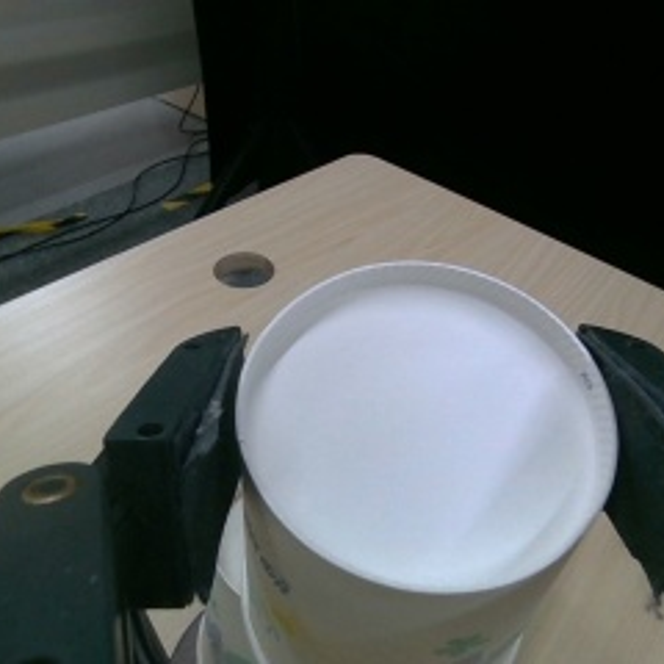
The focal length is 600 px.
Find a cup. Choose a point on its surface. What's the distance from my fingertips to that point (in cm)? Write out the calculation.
Where the fingertips would meet: pixel (402, 372), depth ≈ 11.4 cm
Cup: pixel (424, 427), depth ≈ 8.4 cm
Ahead = object depth − fingertip depth = 8.4 − 11.4 = -3.0 cm
Right of the fingertips ≈ 0.1 cm
Down from the fingertips ≈ 0.6 cm
Straight-line distance = √(ahead² + right² + down²) = √((-3.0)² + 0.1² + 0.6²) = 3.1 cm
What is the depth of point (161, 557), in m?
0.071
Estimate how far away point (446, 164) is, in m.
1.120
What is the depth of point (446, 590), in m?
0.069
